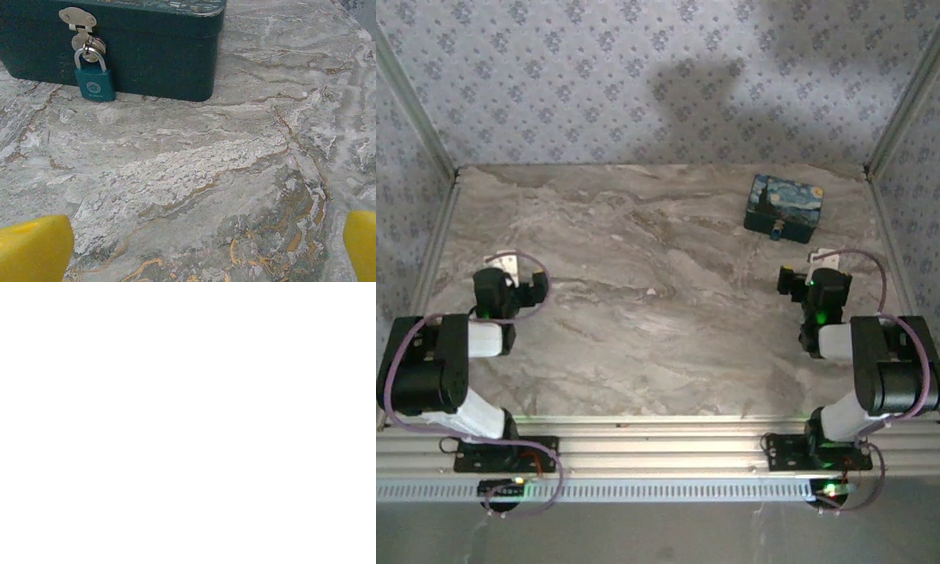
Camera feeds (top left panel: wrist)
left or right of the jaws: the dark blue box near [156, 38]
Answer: Left
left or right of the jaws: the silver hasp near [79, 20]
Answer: Left
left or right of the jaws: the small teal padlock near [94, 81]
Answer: Left
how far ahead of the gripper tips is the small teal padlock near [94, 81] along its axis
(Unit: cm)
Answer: 12 centimetres
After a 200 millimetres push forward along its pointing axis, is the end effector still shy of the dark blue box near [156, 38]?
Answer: Nope
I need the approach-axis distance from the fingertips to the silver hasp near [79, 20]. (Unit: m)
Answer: 0.11 metres
